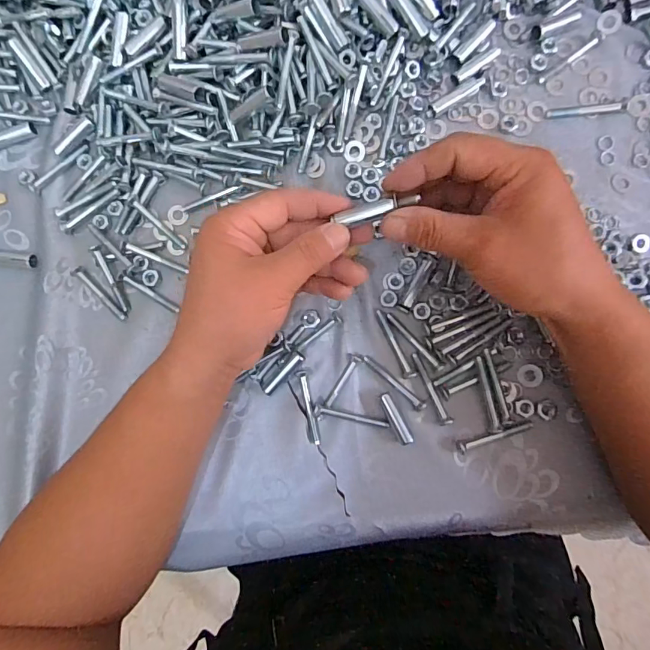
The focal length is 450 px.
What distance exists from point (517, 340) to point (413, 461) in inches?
4.60

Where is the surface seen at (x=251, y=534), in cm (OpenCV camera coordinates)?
(-5.5, 15.7, 33.7)

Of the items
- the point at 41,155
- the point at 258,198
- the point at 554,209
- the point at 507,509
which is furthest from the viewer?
the point at 41,155

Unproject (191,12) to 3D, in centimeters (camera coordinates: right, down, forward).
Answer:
(-10.4, -24.1, 34.9)

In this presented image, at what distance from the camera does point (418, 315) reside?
1.113 ft

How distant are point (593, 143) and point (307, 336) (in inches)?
10.27

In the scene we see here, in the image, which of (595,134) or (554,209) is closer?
(554,209)

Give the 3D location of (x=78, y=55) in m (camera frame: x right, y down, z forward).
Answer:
(-0.200, -0.219, 0.364)

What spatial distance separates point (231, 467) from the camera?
1.111 ft

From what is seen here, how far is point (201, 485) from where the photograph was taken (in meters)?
0.34

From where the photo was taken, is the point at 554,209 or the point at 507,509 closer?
the point at 554,209

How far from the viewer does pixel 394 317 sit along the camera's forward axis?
0.34 metres

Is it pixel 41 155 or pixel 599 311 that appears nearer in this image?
pixel 599 311

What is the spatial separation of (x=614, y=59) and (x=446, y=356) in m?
0.26

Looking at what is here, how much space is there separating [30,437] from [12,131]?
251 millimetres

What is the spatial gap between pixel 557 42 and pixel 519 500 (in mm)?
348

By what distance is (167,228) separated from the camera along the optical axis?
1.169ft

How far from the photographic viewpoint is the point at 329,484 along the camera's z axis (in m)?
0.33

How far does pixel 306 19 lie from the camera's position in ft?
1.09

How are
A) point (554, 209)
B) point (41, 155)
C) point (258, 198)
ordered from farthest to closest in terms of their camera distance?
point (41, 155)
point (258, 198)
point (554, 209)

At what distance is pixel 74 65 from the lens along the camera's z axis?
14.41 inches

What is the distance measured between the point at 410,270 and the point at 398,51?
16.6cm

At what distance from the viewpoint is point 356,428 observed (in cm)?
33.6
